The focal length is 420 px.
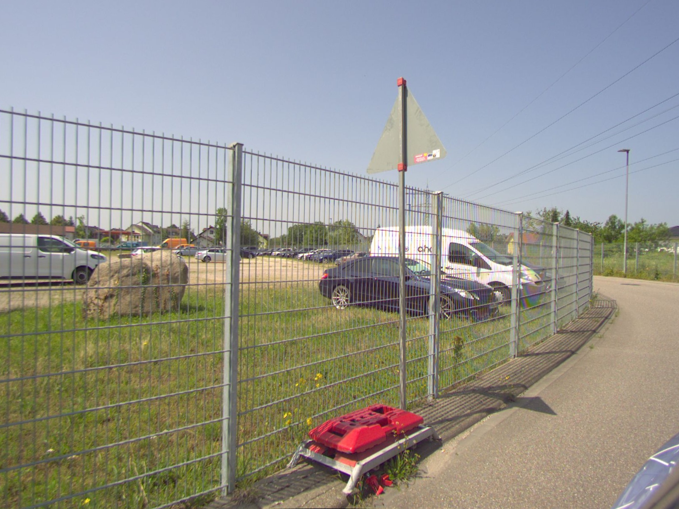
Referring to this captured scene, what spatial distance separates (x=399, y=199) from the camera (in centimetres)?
412

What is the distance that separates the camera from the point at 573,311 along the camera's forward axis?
34.3 ft

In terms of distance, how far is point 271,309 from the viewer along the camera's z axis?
31.3ft

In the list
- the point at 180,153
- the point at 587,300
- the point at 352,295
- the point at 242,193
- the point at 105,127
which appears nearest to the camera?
the point at 105,127

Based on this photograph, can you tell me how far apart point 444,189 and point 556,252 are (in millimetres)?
4611

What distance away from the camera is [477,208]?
16.8 feet

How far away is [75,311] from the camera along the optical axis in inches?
363

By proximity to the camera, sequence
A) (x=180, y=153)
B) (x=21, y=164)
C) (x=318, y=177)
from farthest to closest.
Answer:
1. (x=318, y=177)
2. (x=180, y=153)
3. (x=21, y=164)

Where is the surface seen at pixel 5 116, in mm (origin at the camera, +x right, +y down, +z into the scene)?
(-1569, -625, 1920)

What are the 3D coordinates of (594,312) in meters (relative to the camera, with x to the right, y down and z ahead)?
(6.59, 1.44, 11.14)

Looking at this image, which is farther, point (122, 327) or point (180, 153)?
point (122, 327)

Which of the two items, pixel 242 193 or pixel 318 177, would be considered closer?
pixel 242 193

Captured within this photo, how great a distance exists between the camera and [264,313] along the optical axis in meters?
9.42

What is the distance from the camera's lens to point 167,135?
7.52ft

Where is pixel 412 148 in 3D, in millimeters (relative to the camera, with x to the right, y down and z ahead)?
(650, -907, 3759)

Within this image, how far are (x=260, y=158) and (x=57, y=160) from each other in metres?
1.07

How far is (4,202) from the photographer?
189cm

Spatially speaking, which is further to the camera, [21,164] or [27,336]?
[27,336]

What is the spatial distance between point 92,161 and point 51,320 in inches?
303

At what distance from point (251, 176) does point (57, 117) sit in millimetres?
1015

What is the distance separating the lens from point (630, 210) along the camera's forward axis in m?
26.4

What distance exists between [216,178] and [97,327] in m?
6.60

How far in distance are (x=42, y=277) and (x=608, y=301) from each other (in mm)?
19716
